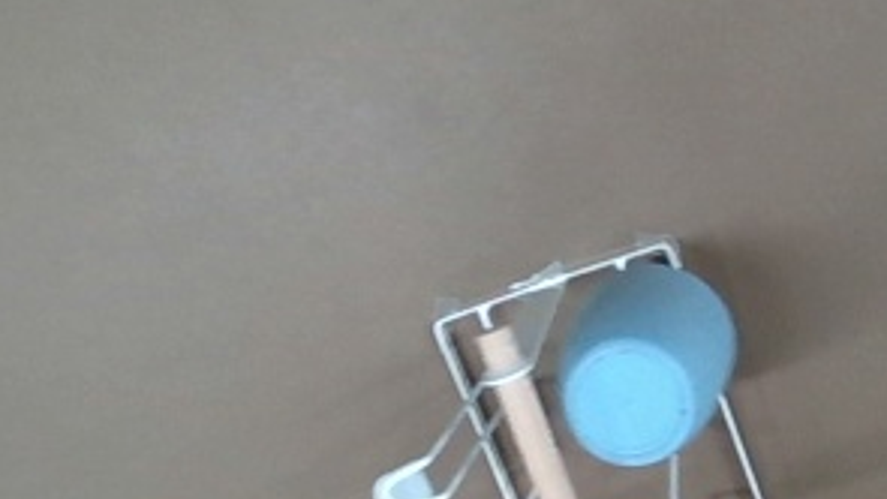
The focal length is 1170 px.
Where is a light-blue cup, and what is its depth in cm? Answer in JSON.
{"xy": [653, 338], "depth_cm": 46.2}
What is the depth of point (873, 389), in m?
0.61
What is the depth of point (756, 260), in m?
0.60
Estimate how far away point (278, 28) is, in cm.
61.4
